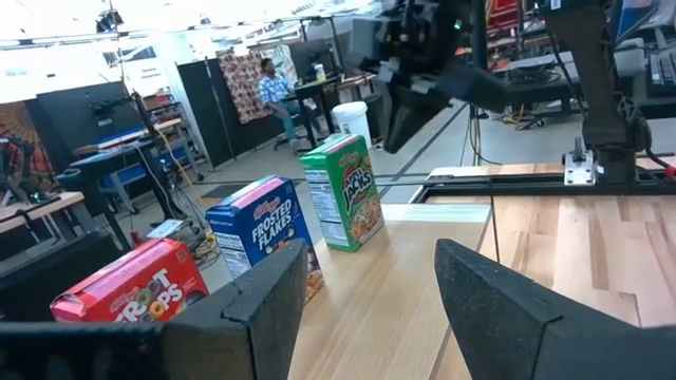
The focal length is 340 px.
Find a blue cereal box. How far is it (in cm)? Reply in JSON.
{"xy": [257, 221], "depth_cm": 28.7}
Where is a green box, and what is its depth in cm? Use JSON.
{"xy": [336, 164], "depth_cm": 37.4}
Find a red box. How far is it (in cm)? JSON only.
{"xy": [149, 284], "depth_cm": 21.9}
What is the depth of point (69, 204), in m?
2.180
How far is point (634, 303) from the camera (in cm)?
41.1
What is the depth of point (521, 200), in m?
0.703
